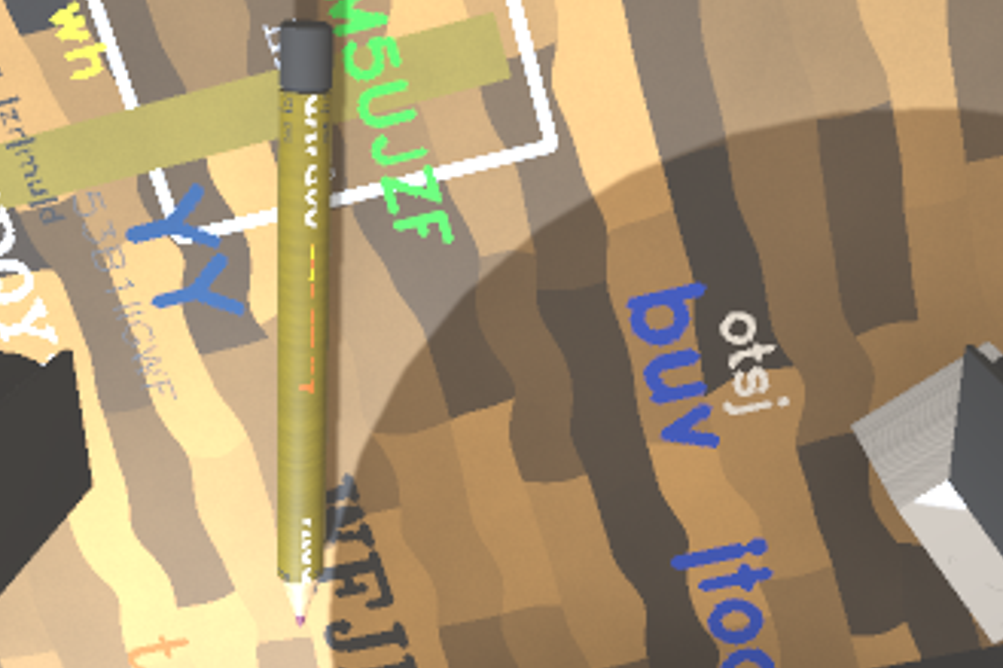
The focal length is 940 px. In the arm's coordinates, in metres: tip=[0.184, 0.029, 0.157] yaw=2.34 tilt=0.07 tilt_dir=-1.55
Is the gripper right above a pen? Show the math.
Pen: at (303, 303)
Going straight down, the gripper lands at: (553, 251)
Offset right in the image: about -0.045 m
Offset up in the image: about -0.008 m
Image right, in the arm's axes = (cos(yaw), sin(yaw)) = (cos(2.34), sin(2.34)) = (-0.696, 0.718)
Image up, in the arm's axes = (-sin(yaw), cos(yaw)) = (-0.718, -0.696)
Move = offset right * image right + offset up * image up = -0.045 * (-0.696, 0.718) + (-0.008) * (-0.718, -0.696) = (0.037, -0.027) m
Goal = tip + move = (0.184, 0.029) + (0.037, -0.027) = (0.221, 0.002) m
Length of the move = sqrt(0.037^2 + (-0.027)^2) = 0.046 m
Lined up (within 0.02 m)? 0.046 >= 0.02, so no
